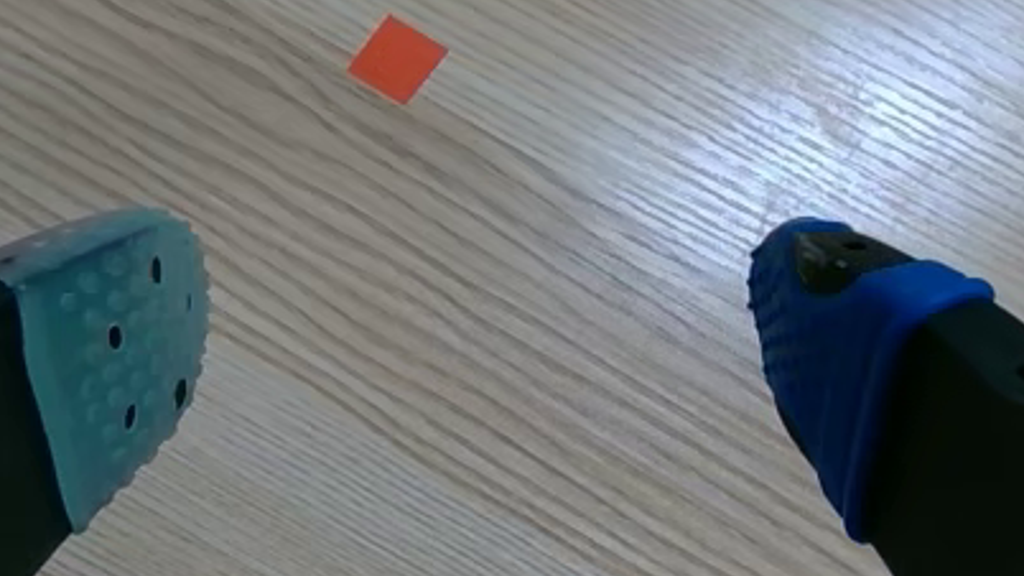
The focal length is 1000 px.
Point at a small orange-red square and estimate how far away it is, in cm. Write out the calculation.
Position in the image: (398, 54)
Opposite edges: (377, 89), (417, 30)
Size in pixels = √((417 − 377)² + (89 − 30)²) = 71 px
Physical size ≈ 2.0 cm
Distance from the camera = focal length × physical size / size in pixels = 1000 × 2.0 / 71 = 28.2 cm
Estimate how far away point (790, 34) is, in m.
0.29
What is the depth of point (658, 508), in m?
0.25
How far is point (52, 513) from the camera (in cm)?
10.2
